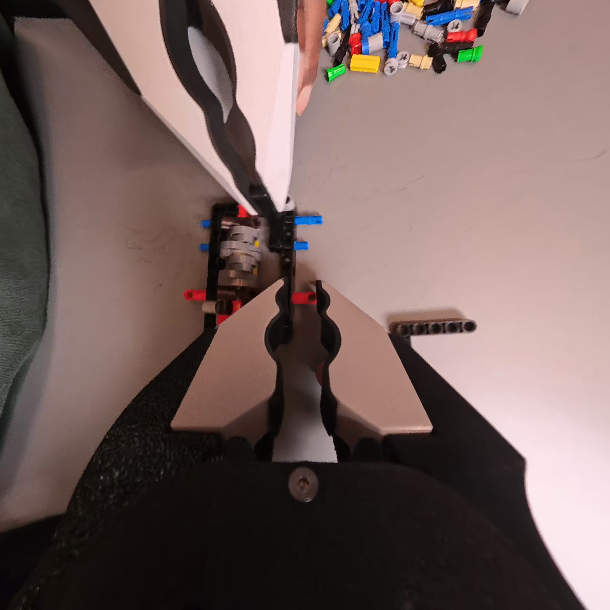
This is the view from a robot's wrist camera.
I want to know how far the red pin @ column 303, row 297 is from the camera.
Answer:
15.2 centimetres
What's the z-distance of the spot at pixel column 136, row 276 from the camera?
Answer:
19.0 centimetres
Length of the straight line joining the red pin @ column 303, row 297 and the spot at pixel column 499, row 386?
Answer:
11.4 centimetres
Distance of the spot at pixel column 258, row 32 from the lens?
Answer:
8.4 centimetres
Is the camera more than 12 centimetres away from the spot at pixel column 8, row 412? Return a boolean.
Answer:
true
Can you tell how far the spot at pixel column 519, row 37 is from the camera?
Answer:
13.9 centimetres
